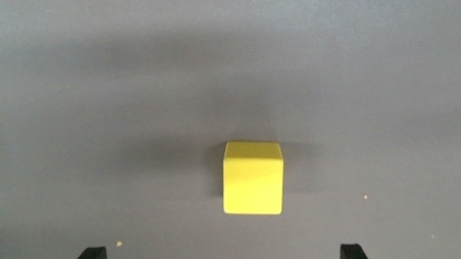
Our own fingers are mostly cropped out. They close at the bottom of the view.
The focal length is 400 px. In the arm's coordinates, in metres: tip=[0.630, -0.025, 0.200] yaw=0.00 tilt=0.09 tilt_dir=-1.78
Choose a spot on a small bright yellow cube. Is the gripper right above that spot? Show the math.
Small bright yellow cube: at (253, 165)
Going straight down, the gripper lands at: (240, 126)
Offset right in the picture ≈ 0.012 m
Offset up in the picture ≈ -0.021 m
Picture right, in the arm's axes = (cos(yaw), sin(yaw)) = (cos(0.00), sin(0.00)) = (1.000, 0.000)
Picture up, in the arm's axes = (-sin(yaw), cos(yaw)) = (0.000, 1.000)
Move = offset right × picture right + offset up × picture up = 0.012 × (1.000, 0.000) + (-0.021) × (0.000, 1.000) = (0.012, -0.021) m
New position = tip + move = (0.630, -0.025) + (0.012, -0.021) = (0.642, -0.046) m
Length of the move = √(0.012² + (-0.021)²) = 0.024 m
Lined up (within 0.02 m)? 0.024 ≥ 0.02, so no
